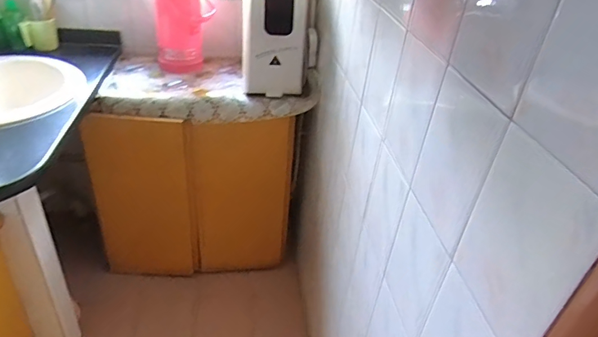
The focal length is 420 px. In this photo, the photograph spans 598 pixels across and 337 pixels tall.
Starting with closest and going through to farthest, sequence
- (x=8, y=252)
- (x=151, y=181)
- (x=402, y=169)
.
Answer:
(x=402, y=169), (x=8, y=252), (x=151, y=181)

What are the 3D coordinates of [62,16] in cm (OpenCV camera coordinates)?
(-79.0, -50.6, 141.6)

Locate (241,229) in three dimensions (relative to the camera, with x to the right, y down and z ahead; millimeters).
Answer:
(-209, 219, 1539)

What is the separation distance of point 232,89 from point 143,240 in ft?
2.052

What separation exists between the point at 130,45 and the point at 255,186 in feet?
2.282

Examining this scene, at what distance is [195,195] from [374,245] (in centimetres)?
80.5

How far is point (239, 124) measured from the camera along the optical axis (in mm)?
1289

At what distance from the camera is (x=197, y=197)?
4.732 feet

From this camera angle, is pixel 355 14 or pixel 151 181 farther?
pixel 151 181

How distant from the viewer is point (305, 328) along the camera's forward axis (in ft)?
4.480

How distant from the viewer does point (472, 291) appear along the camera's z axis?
48.5 cm

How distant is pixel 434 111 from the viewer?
0.557 m

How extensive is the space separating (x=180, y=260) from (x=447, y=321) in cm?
119.1

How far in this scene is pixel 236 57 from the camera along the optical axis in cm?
156.8

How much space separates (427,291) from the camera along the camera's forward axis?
60.2cm

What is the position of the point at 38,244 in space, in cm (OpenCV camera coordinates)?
(-66.4, 19.3, 108.0)

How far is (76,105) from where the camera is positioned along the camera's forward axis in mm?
1133

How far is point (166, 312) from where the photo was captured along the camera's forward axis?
143.1cm

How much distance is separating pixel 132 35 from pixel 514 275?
1.481m

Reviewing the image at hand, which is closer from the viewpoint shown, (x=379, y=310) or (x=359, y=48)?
(x=379, y=310)

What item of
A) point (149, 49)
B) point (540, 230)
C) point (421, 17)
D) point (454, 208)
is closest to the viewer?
point (540, 230)

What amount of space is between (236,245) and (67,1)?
100.1 centimetres

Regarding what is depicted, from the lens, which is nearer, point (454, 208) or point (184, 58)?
point (454, 208)
